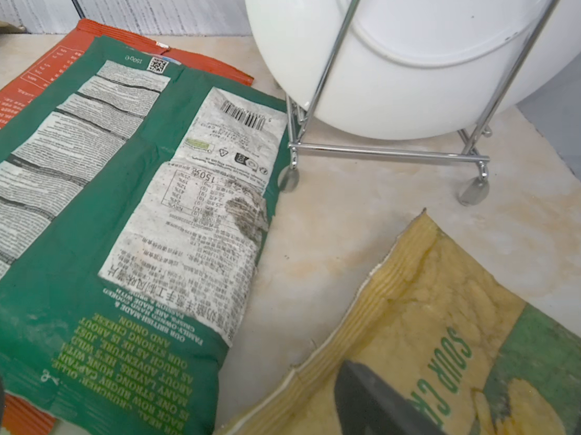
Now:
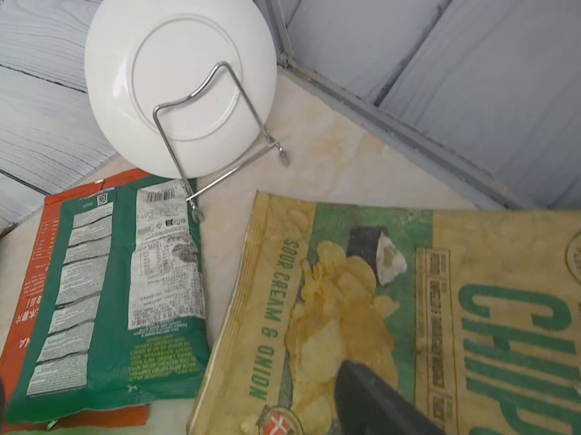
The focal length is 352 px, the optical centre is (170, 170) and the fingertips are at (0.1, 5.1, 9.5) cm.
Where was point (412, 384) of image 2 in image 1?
out of view
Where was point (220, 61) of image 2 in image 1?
out of view
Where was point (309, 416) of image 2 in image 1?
out of view
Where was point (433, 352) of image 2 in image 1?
out of view
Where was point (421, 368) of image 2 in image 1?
out of view
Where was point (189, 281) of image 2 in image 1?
[235, 268]
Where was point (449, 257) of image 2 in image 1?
out of view
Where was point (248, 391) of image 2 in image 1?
out of view
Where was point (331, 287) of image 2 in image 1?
out of view
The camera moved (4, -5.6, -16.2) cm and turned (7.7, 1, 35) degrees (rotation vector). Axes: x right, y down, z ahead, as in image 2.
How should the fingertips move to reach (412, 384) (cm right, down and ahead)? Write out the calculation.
In image 1: out of view, so can't triangulate
Depth ≈ 22.5 cm
Right of the camera ≈ 15.5 cm
Down from the camera ≈ 12.8 cm
From the fingertips = (right, down, depth) − fingertips = (15.5, 12.8, 22.5) − (0.1, 5.1, 9.5) = (15.4, 7.7, 13.0) cm
Between the fingers? no
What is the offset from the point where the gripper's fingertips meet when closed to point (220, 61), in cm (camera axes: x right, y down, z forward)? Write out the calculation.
In image 1: out of view, so can't triangulate
Depth ≈ 31.9 cm
Right of the camera ≈ 4.5 cm
Down from the camera ≈ -9.2 cm
From the fingertips = (right, down, depth) − fingertips = (4.5, -9.2, 31.9) − (0.1, 5.1, 9.5) = (4.4, -14.3, 22.4) cm
Between the fingers? no
